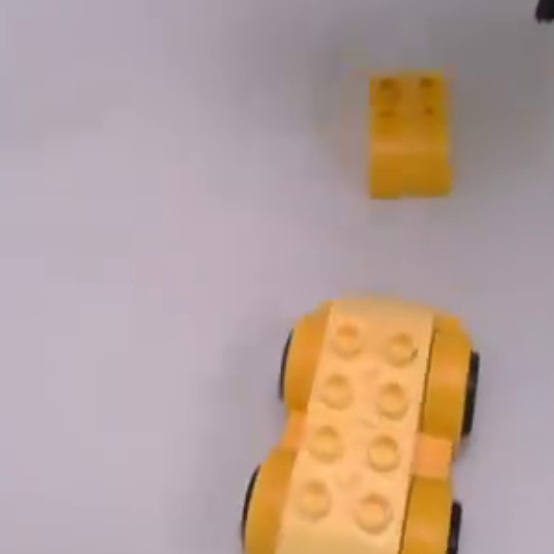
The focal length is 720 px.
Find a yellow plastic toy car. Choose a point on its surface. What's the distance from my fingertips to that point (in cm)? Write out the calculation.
Where the fingertips would meet: at (270, 523), depth ≈ 9.5 cm
Yellow plastic toy car: at (351, 514), depth ≈ 18.9 cm
Forward = object depth − fingertip depth = 18.9 − 9.5 = 9.4 cm
Right of the fingertips ≈ 2.2 cm
Down from the fingertips ≈ 3.2 cm
Total distance = √(forward² + right² + down²) = √(9.4² + 2.2² + 3.2²) = 10.2 cm
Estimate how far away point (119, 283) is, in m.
0.292
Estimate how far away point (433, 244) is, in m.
0.276
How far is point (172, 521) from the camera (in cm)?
23.7
